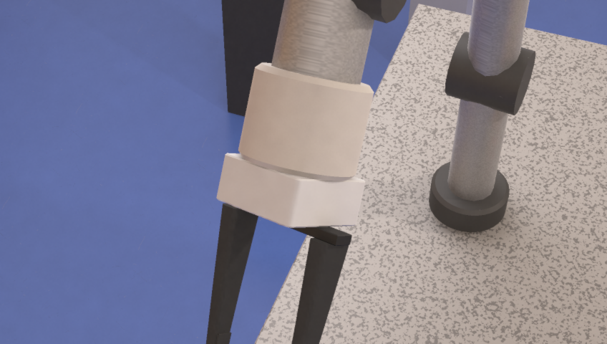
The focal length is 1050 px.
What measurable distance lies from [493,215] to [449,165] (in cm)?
7.8

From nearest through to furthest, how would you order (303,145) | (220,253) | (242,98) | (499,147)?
(303,145) → (220,253) → (499,147) → (242,98)

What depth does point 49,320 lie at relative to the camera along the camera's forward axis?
2.042 metres

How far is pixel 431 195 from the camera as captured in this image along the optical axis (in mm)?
1154

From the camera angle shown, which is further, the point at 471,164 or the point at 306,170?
the point at 471,164

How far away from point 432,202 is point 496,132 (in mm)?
127

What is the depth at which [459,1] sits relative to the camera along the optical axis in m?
2.369

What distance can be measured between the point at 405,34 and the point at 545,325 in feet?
1.589

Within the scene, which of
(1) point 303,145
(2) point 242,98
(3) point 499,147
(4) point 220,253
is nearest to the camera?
(1) point 303,145

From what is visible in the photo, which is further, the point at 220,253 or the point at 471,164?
the point at 471,164

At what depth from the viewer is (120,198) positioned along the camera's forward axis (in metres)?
2.271

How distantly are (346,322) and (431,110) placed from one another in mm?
339

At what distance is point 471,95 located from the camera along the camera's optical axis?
3.362 ft

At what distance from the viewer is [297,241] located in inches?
86.21

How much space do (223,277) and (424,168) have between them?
0.644 meters

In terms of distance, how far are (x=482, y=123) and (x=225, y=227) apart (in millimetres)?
512

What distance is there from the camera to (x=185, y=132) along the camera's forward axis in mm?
2418

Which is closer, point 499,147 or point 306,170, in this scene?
point 306,170

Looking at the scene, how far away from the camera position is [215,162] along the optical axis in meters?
2.352

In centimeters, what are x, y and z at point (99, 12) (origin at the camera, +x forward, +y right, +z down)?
(273.5, -53.2, -41.6)

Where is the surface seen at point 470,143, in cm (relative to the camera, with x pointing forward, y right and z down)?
(107.6, 17.2, -2.9)

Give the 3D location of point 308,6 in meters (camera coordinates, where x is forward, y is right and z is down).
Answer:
(0.544, 0.002, -0.086)

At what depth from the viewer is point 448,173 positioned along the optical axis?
116.0 centimetres
